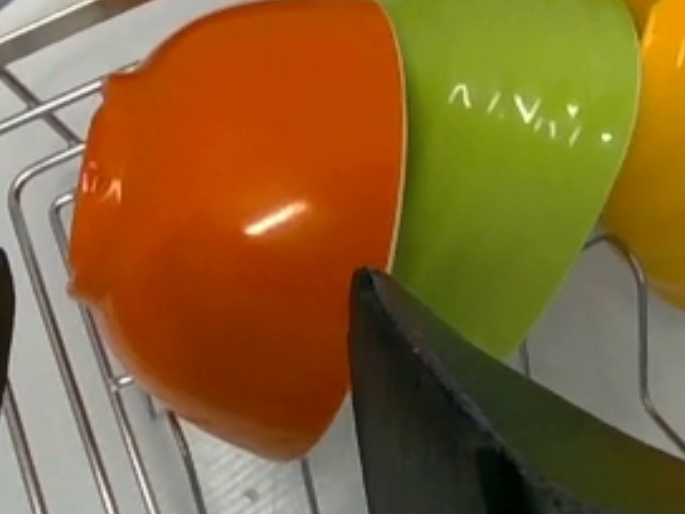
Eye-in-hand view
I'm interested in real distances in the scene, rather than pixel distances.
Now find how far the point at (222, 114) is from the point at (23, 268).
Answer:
16.1 cm
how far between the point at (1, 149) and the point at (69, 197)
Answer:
3.5 cm
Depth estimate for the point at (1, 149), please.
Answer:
34.2 cm
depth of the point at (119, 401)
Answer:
32.8 cm
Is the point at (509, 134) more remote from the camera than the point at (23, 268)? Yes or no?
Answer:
no
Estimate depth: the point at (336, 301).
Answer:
19.8 cm
